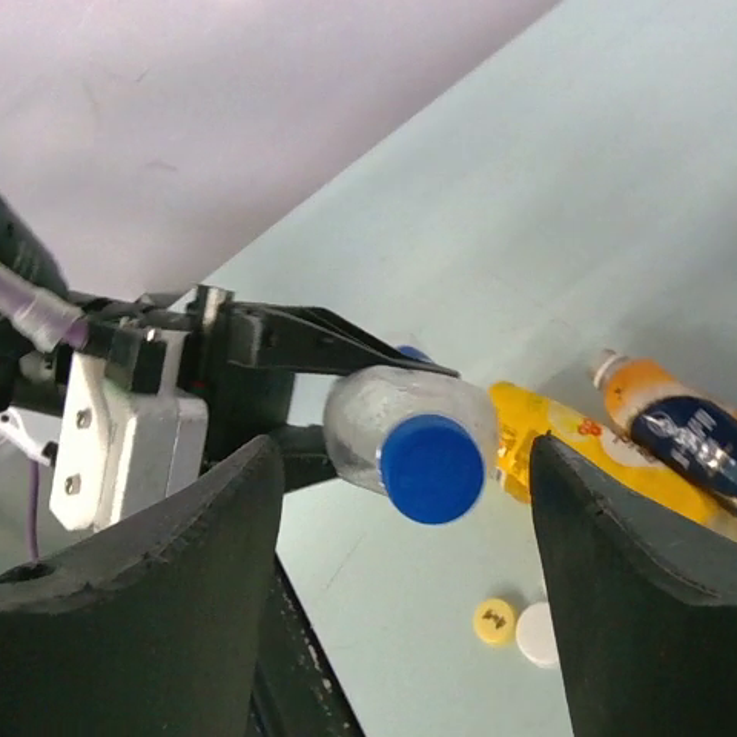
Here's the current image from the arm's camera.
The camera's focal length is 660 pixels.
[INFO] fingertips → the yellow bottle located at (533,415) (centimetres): 32.4
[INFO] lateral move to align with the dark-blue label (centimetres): right 19.7
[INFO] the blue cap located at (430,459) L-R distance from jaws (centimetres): right 0.8
